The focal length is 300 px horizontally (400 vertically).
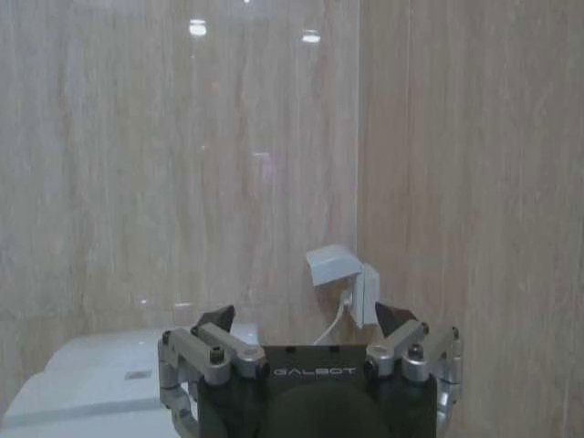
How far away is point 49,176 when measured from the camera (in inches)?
27.29

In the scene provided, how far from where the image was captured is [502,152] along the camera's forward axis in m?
0.336

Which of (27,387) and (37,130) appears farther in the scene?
(37,130)

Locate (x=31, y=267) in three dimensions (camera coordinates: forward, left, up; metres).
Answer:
(0.701, 0.624, -0.084)

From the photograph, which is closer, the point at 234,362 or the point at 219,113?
the point at 234,362

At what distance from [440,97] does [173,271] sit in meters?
0.648

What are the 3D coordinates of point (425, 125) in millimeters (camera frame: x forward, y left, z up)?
(483, -215, 117)

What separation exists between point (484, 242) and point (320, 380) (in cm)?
32.4

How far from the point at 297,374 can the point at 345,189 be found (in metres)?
0.681

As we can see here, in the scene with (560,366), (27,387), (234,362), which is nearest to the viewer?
(234,362)

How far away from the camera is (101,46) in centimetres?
68.6

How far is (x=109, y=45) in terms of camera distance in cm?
68.8

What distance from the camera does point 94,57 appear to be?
27.00 inches

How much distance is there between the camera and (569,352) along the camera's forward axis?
265 millimetres

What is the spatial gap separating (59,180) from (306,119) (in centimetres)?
60.0

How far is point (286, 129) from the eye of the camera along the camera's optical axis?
2.484 ft

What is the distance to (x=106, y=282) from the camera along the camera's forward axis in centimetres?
72.6

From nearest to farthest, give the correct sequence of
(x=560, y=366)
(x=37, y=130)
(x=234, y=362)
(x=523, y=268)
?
(x=234, y=362)
(x=560, y=366)
(x=523, y=268)
(x=37, y=130)

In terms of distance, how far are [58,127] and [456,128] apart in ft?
2.706

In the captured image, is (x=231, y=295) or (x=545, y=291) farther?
(x=231, y=295)

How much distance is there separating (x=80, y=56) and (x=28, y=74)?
117 mm

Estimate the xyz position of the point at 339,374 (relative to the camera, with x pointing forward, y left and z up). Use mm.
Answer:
(131, -20, -51)

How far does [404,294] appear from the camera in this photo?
0.552 metres
